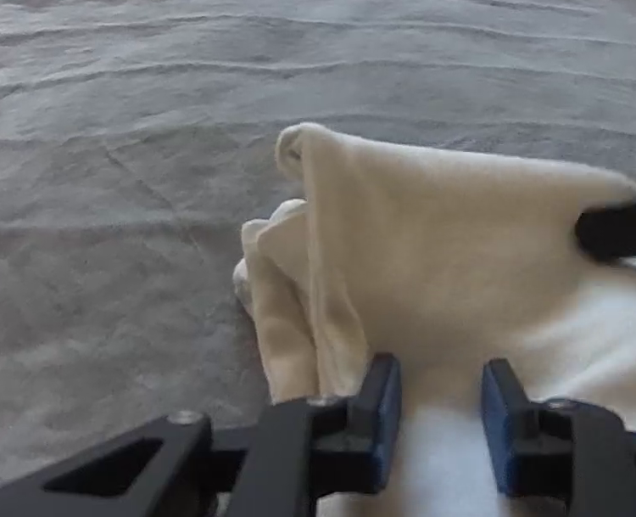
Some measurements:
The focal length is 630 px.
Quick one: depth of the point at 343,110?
29.6 cm.
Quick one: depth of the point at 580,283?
17.1 cm.
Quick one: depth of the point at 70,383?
17.7 cm.
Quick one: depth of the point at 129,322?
19.7 cm.
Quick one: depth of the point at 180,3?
38.0 cm.
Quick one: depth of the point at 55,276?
20.7 cm.
